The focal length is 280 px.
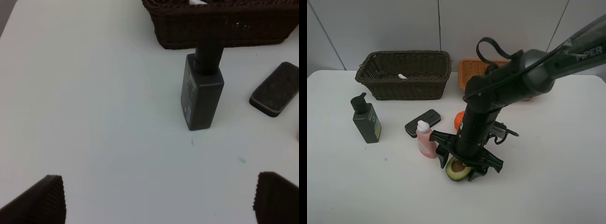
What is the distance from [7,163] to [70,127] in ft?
0.305

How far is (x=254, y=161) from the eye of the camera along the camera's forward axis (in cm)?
38.9

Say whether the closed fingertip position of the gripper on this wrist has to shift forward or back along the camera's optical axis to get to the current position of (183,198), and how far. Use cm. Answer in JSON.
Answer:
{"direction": "forward", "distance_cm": 23.3}

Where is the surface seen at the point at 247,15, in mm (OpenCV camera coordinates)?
(150, -156, 451)

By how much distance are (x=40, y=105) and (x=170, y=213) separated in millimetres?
252

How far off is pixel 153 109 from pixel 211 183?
14.0cm

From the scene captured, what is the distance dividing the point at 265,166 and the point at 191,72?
0.538ft

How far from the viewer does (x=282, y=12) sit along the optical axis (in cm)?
44.9

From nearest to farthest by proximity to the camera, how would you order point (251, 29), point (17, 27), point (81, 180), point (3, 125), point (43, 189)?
1. point (43, 189)
2. point (81, 180)
3. point (3, 125)
4. point (251, 29)
5. point (17, 27)

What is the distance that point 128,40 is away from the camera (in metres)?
0.529

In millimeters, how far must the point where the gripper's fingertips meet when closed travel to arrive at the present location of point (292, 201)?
52

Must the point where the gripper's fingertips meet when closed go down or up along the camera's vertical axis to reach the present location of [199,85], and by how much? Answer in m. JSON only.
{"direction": "up", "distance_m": 0.064}

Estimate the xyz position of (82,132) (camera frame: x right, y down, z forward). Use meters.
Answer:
(-0.101, 0.026, 0.411)

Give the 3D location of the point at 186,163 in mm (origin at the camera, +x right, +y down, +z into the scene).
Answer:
(47, 67, 385)

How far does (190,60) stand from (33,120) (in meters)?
0.243

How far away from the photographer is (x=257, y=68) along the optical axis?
0.494 meters

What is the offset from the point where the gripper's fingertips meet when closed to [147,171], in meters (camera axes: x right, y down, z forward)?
(-0.009, 0.046, 0.253)

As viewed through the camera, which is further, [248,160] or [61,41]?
[61,41]

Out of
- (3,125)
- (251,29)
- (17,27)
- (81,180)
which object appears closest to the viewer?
(81,180)

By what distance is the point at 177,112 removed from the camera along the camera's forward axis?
1.427ft

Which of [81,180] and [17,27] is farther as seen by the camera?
[17,27]

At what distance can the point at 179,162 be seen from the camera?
0.386 meters

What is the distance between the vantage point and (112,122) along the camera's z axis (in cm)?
42.2

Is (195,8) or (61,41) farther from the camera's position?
(61,41)

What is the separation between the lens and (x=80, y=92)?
453 mm

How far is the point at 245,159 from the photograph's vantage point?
0.390 m

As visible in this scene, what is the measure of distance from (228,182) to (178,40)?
0.253 meters
